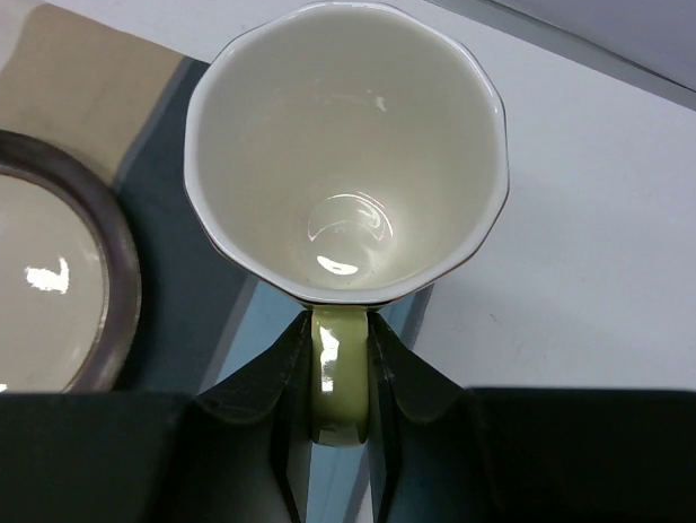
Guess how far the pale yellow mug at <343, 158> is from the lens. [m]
roughly 0.151 m
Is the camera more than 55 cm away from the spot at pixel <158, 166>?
no
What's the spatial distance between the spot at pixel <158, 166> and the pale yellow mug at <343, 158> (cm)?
roughly 20.5 cm
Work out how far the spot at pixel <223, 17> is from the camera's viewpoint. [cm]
roughly 34.7 cm
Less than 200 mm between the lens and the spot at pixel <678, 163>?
no
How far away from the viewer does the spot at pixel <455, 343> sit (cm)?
roughly 31.6 cm
